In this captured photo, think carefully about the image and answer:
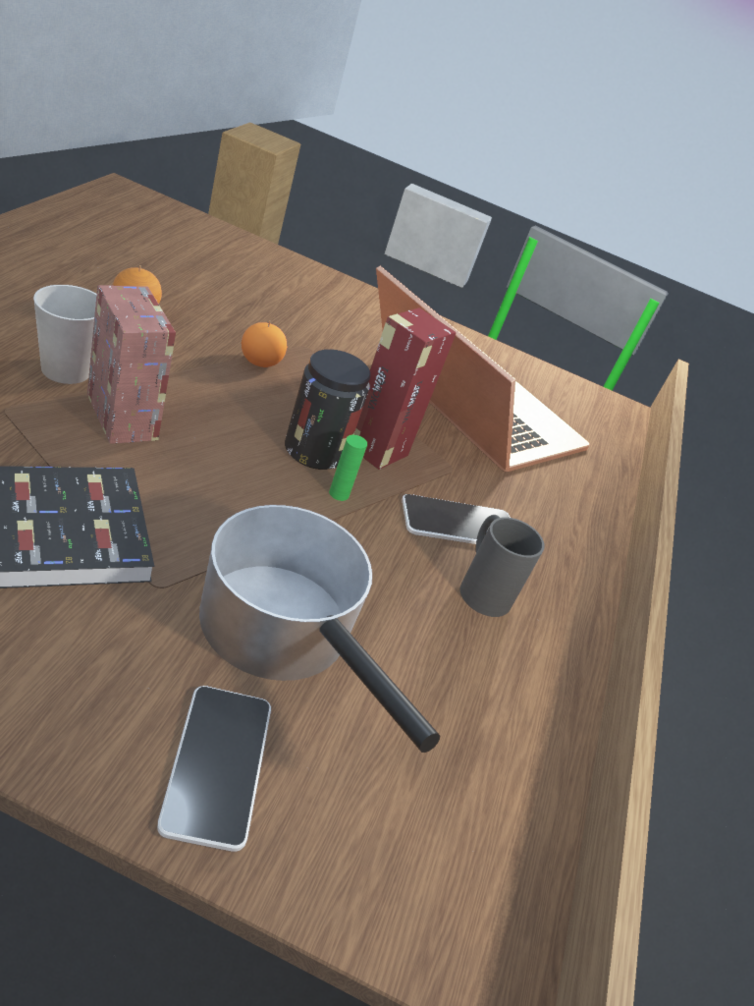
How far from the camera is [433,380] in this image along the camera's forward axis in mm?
1174

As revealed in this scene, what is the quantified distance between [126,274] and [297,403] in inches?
15.42

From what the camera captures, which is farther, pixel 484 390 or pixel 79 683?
pixel 484 390

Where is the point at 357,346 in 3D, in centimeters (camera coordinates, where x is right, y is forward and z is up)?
(-3.3, 148.2, 27.2)

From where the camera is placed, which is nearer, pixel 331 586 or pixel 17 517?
pixel 17 517

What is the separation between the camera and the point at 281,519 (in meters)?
0.957

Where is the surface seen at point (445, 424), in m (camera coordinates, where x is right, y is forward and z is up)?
(0.109, 1.366, 0.125)

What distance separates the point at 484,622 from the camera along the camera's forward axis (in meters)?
1.041

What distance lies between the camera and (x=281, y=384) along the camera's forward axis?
1313mm

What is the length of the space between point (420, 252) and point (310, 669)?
349.5 cm

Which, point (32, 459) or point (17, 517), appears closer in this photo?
point (17, 517)

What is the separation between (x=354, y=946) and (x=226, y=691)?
26.4 centimetres

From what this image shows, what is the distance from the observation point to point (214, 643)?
885mm

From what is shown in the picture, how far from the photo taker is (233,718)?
32.38 inches

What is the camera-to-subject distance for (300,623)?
32.56 inches

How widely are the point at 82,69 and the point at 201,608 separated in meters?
3.775

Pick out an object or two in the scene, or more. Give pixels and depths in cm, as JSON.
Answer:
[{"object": "cup", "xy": [63, 333], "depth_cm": 110.2}, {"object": "cylinder", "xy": [348, 468], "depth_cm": 110.3}]

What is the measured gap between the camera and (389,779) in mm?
831
